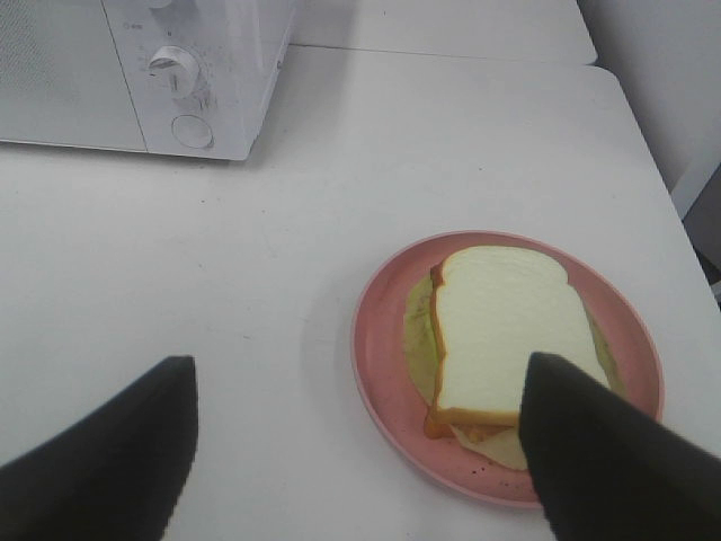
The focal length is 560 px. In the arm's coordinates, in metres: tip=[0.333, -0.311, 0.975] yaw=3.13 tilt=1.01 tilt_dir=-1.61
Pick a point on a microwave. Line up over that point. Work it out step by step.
Microwave: at (193, 68)
Going straight down, the gripper lands: below the image
Offset right in the image ≈ -0.118 m
Offset up in the image ≈ 0.335 m
Image right, in the arm's axes = (cos(yaw), sin(yaw)) = (cos(3.13), sin(3.13)) = (-1.000, 0.012)
Image up, in the arm's axes = (-sin(yaw), cos(yaw)) = (-0.012, -1.000)
Move = offset right × image right + offset up × image up = -0.118 × (-1.000, 0.012) + 0.335 × (-0.012, -1.000) = (0.114, -0.336) m
Target = tip + move = (0.333, -0.311) + (0.114, -0.336) = (0.447, -0.647) m
Distance to move = √(0.114² + (-0.336)²) = 0.355 m
Already lined up (within 0.02 m)? 0.355 ≥ 0.02, so no
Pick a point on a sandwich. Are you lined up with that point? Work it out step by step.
Sandwich: at (506, 334)
Going straight down, the gripper lands: below the image
Offset right in the image ≈ 0.107 m
Offset up in the image ≈ 0.123 m
Image right, in the arm's axes = (cos(yaw), sin(yaw)) = (cos(3.13), sin(3.13)) = (-1.000, 0.012)
Image up, in the arm's axes = (-sin(yaw), cos(yaw)) = (-0.012, -1.000)
Move = offset right × image right + offset up × image up = 0.107 × (-1.000, 0.012) + 0.123 × (-0.012, -1.000) = (-0.108, -0.122) m
Target = tip + move = (0.333, -0.311) + (-0.108, -0.122) = (0.225, -0.433) m
Distance to move = √((-0.108)² + (-0.122)²) = 0.163 m
Lined up (within 0.02 m)? 0.163 ≥ 0.02, so no
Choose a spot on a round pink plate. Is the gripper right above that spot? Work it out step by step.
Round pink plate: at (376, 338)
Going straight down, the gripper lands: below the image
Offset right in the image ≈ 0.028 m
Offset up in the image ≈ 0.143 m
Image right, in the arm's axes = (cos(yaw), sin(yaw)) = (cos(3.13), sin(3.13)) = (-1.000, 0.012)
Image up, in the arm's axes = (-sin(yaw), cos(yaw)) = (-0.012, -1.000)
Move = offset right × image right + offset up × image up = 0.028 × (-1.000, 0.012) + 0.143 × (-0.012, -1.000) = (-0.030, -0.143) m
Target = tip + move = (0.333, -0.311) + (-0.030, -0.143) = (0.303, -0.454) m
Distance to move = √((-0.030)² + (-0.143)²) = 0.146 m
Lined up (within 0.02 m)? 0.146 ≥ 0.02, so no
